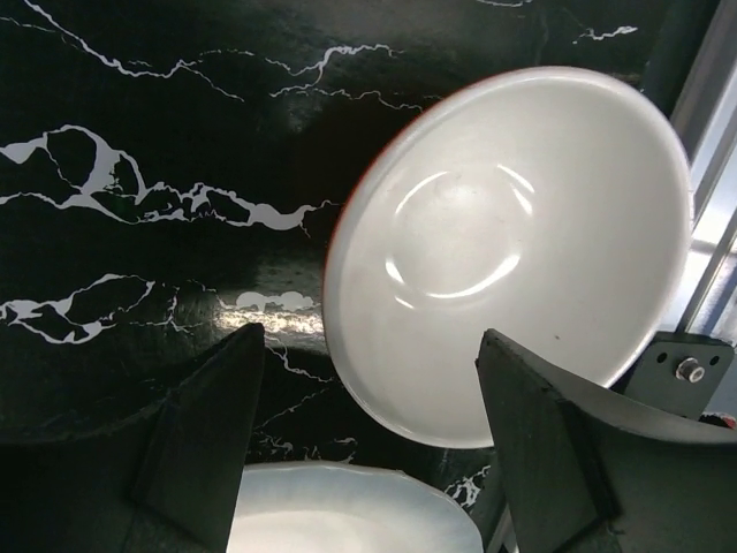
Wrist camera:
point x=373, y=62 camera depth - 14.8 cm.
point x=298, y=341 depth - 18.2 cm.
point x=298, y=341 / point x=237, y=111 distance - 8.9 cm.
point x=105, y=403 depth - 8.6 cm.
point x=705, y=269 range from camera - 22.7 cm.
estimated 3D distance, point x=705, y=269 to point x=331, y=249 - 21.3 cm.
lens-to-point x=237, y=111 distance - 14.3 cm.
